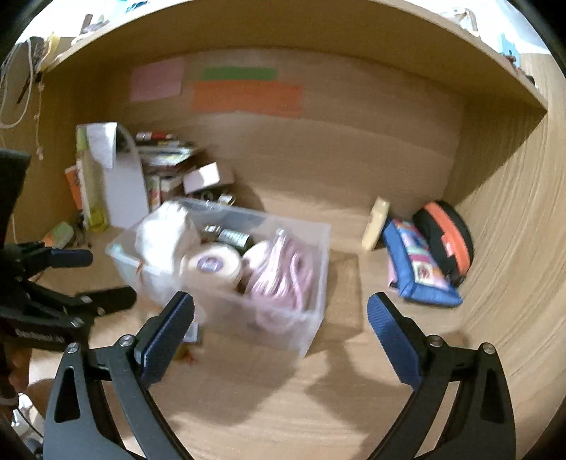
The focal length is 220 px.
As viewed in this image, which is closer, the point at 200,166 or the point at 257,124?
the point at 257,124

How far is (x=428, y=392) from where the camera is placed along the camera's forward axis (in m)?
0.040

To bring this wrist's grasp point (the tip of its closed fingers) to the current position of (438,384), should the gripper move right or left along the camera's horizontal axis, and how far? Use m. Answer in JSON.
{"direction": "right", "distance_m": 0.048}

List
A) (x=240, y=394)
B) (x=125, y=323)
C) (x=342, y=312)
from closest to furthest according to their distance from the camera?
(x=240, y=394) < (x=125, y=323) < (x=342, y=312)

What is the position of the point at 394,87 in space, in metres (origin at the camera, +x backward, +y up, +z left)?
(-0.278, 0.259, -0.201)

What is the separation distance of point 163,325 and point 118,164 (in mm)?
363

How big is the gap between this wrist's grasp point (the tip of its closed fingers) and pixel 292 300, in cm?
10.8

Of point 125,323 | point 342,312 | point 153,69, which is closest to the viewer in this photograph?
point 125,323

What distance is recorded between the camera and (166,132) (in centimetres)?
38.1

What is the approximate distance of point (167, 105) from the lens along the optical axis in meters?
0.350

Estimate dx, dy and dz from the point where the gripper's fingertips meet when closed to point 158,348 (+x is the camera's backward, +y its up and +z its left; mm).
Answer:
(64, -6, 47)

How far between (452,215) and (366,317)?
0.213 meters

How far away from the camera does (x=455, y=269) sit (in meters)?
0.242

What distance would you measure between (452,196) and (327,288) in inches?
12.14

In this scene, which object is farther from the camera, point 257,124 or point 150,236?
point 257,124

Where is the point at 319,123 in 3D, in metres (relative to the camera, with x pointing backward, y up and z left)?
(-0.342, 0.195, -0.069)

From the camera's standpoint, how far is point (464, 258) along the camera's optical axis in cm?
23.5

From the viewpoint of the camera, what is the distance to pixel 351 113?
32.2 cm

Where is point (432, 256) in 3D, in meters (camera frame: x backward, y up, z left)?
(-0.282, -0.034, -0.241)

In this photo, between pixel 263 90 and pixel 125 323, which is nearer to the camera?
pixel 125 323

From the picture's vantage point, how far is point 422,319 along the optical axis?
259 mm

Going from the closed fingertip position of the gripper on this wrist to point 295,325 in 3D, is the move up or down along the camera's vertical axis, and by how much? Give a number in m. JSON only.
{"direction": "down", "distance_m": 0.044}

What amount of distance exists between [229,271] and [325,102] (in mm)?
312

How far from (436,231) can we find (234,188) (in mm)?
378

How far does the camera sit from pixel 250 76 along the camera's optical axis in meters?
0.311

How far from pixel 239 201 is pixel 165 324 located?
38.1cm

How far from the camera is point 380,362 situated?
205 mm
